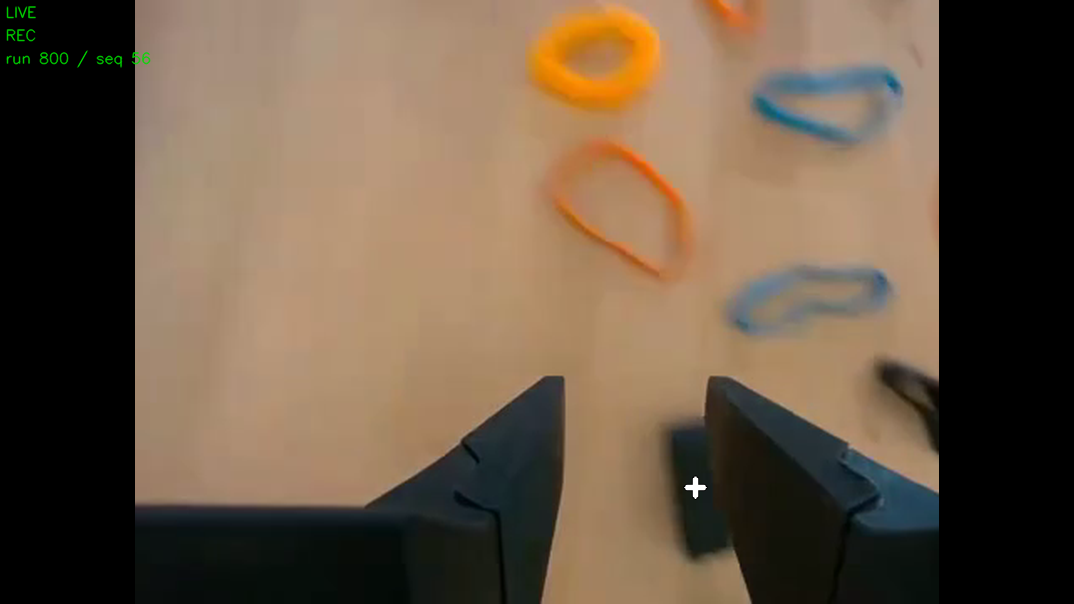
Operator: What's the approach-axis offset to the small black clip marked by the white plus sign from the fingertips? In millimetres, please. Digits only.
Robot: 86
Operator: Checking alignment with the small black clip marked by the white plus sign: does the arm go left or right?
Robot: right
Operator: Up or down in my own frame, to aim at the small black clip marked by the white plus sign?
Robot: down
